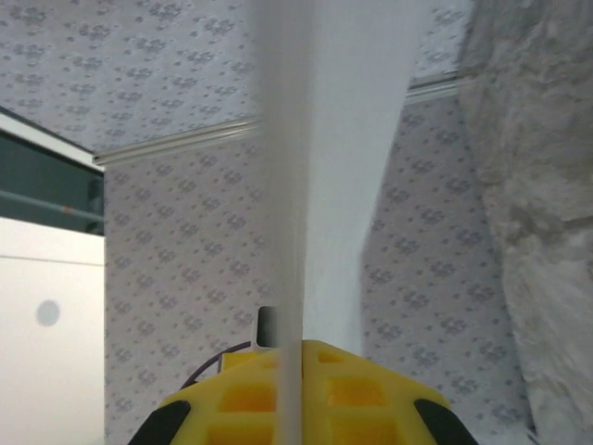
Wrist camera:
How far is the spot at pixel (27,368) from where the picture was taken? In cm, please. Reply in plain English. From the lens, the spot at pixel (27,368) is about 181.1 centimetres away.
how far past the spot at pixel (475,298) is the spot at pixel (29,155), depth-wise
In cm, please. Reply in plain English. Depth-wise, the spot at pixel (29,155) exceeds the spot at pixel (475,298) by 150.9 centimetres.
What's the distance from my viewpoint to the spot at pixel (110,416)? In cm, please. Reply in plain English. The camera is separated from the spot at pixel (110,416) by 87.5 centimetres.
